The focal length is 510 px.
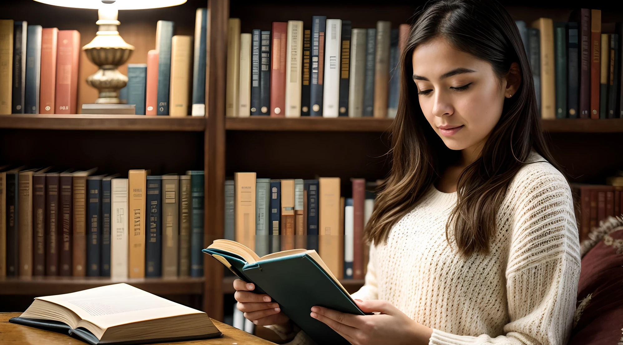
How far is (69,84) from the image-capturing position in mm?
1482

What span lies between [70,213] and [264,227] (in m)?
0.57

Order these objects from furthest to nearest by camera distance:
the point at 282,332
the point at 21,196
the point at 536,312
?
the point at 21,196
the point at 282,332
the point at 536,312

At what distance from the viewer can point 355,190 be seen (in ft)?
5.09

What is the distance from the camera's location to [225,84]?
1444mm

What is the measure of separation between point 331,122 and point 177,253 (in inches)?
23.7

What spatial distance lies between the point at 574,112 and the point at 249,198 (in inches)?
39.0

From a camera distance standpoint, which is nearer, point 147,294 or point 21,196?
point 147,294

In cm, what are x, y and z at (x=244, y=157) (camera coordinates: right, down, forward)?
(-23, -5, 171)

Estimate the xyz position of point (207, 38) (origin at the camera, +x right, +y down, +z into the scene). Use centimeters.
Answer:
(-30, -38, 146)

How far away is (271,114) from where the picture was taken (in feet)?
4.89

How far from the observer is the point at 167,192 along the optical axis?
4.94 feet

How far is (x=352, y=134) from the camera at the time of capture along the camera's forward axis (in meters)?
1.73

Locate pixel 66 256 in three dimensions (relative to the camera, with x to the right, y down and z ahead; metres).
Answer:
(-0.72, 0.25, 1.50)

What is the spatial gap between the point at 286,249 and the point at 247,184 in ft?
0.77

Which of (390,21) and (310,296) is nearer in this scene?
(310,296)

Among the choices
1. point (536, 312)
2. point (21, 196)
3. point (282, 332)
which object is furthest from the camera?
point (21, 196)

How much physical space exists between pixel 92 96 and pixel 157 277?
0.62 meters

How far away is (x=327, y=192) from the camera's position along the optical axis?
154 cm

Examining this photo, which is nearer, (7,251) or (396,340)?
(396,340)

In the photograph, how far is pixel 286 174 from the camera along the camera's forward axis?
5.69 ft

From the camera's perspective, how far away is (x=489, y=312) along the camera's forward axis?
0.94 metres

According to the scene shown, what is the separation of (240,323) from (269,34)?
2.84ft
